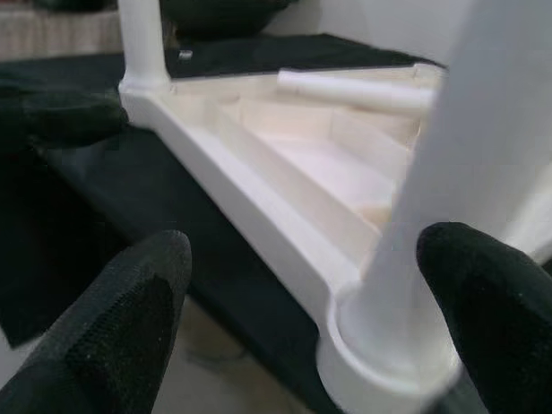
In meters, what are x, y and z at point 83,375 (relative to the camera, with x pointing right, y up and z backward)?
(-0.031, -0.027, -0.058)

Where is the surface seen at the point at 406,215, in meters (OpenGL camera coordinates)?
(0.038, -0.002, -0.105)

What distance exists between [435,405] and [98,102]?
0.201 meters

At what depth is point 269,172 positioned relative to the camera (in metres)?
0.255

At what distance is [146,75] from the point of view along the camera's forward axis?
1.078 ft

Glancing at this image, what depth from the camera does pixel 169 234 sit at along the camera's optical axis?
0.098 m

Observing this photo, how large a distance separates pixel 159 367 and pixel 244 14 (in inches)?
34.82

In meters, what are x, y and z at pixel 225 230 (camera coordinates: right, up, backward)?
(-0.034, -0.016, -0.247)

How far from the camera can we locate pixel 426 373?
132 millimetres

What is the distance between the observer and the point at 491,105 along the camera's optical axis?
83 millimetres

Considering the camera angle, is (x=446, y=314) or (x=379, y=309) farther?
(x=379, y=309)

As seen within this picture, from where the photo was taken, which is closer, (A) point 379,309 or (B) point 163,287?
(B) point 163,287

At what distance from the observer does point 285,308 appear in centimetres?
19.7

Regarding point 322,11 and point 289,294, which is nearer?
point 289,294

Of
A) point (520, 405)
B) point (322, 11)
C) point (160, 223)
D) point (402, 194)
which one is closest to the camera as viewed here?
point (520, 405)

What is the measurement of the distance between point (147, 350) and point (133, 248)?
25 mm

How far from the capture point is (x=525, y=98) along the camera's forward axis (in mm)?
79

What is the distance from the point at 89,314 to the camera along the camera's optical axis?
0.064m

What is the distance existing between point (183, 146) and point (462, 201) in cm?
23.6

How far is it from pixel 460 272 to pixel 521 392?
0.024m

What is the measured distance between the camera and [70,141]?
7.07 inches

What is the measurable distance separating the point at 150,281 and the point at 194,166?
0.215m

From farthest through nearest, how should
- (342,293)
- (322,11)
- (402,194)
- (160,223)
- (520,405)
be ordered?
(322,11)
(160,223)
(342,293)
(402,194)
(520,405)
